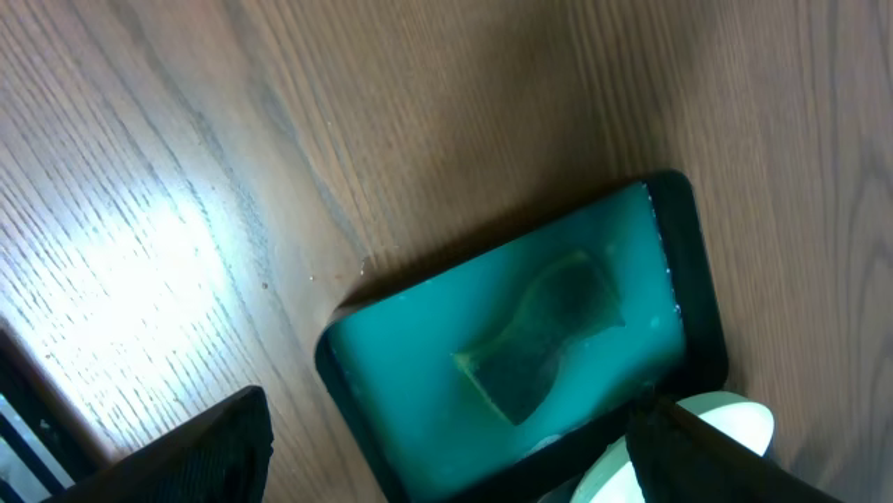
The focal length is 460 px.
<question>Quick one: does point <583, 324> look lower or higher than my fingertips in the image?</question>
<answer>Point <583, 324> is higher in the image.</answer>
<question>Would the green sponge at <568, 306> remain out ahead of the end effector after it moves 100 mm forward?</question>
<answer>yep</answer>
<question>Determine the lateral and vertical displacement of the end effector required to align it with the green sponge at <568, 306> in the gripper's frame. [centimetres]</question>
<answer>The gripper should go 8.3 cm right and 9.9 cm down.</answer>
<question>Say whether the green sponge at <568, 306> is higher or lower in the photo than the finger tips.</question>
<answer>The green sponge at <568, 306> is higher in the photo.</answer>
